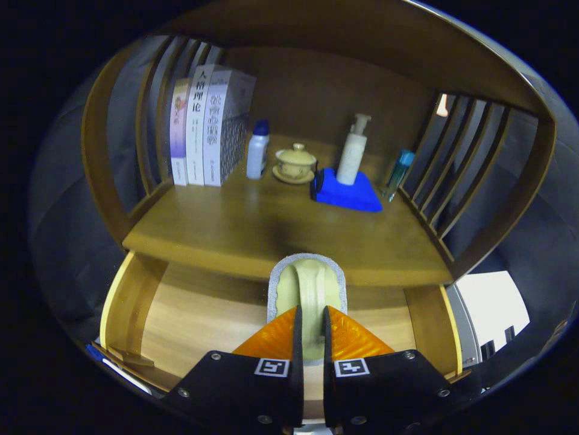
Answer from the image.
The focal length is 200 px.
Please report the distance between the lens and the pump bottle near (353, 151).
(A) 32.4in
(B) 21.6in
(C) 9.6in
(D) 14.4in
(D)
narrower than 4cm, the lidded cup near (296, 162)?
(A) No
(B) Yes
(A)
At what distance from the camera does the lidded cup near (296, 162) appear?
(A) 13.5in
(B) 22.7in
(A)
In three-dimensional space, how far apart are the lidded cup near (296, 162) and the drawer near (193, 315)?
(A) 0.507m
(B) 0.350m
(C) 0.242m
(B)
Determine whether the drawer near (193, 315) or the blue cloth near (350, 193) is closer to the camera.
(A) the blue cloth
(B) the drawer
(B)
